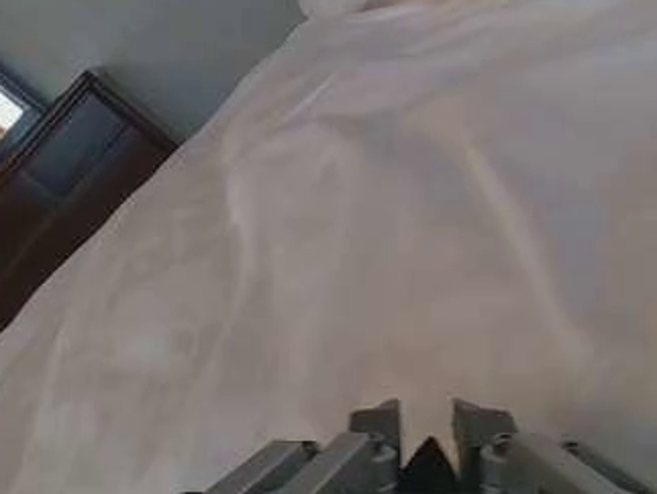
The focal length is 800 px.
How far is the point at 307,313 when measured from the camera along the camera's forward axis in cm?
39.2

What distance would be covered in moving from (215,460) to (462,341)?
0.472 feet

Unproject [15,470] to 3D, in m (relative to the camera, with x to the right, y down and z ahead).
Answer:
(-0.258, 0.185, 0.677)

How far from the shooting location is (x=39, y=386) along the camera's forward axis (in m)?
0.809

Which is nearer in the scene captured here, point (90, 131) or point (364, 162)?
point (364, 162)

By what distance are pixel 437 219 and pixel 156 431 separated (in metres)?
0.208

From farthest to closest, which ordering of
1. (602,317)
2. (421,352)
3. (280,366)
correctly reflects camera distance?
(280,366)
(421,352)
(602,317)

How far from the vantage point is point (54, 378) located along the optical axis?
78.1 centimetres

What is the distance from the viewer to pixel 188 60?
3.159m

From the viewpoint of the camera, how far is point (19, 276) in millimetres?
2791

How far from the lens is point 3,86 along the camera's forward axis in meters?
3.022

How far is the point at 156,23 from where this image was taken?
3.103m

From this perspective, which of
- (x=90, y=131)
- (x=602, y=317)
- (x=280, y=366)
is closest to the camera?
(x=602, y=317)

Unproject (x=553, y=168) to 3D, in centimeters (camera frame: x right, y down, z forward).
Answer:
(8.9, -3.1, 30.8)

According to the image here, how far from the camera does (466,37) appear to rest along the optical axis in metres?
0.482

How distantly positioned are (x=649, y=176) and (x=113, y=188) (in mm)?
2657

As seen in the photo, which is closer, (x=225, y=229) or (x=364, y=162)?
(x=364, y=162)

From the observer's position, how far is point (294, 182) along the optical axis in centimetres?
52.3

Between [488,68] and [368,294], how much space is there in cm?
14.8

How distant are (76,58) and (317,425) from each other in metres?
3.020

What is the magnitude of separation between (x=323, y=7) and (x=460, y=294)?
0.906 metres

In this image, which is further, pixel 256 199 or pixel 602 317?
pixel 256 199

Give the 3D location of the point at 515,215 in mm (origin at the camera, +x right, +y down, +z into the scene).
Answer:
(73, -12, 307)
